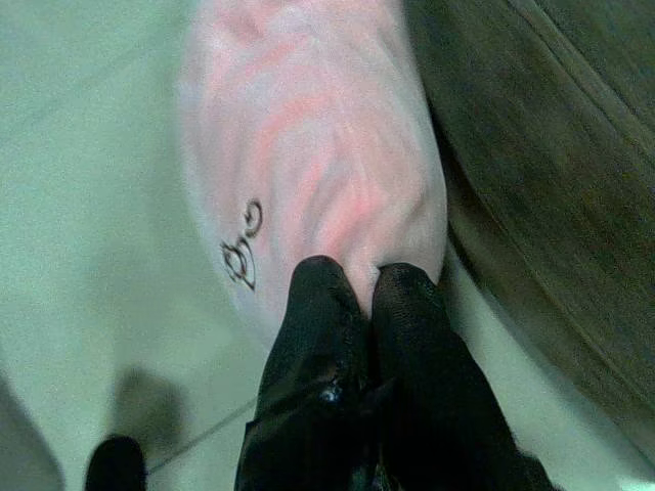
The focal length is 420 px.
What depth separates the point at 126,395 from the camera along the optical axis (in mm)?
524

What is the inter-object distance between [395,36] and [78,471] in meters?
0.596

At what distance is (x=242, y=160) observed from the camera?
0.170m

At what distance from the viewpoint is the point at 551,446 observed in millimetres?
415

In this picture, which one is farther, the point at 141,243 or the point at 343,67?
the point at 141,243

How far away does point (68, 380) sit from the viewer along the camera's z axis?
53.8 cm

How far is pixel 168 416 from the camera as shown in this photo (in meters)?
0.510

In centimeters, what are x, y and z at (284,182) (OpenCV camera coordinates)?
(-1.5, -2.0, 13.7)

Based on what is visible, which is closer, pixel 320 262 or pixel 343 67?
pixel 320 262

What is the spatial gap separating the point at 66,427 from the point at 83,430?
24 mm

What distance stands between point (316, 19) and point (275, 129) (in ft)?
0.201

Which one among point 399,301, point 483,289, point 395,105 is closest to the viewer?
point 399,301

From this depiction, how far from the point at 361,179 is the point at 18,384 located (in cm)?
63.5

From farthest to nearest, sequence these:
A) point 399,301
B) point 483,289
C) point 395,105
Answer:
point 483,289
point 395,105
point 399,301

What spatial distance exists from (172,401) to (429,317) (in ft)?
1.714

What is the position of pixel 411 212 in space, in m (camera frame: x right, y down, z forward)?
(0.022, -0.009, 0.111)

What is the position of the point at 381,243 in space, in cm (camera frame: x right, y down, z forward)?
(1.3, 0.0, 9.9)

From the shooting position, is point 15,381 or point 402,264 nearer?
point 402,264

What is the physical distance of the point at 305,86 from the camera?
154 millimetres

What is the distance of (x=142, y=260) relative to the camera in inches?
22.05

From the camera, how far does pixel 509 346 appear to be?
17.80 inches

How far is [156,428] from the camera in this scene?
0.509m

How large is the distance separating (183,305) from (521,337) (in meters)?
0.407
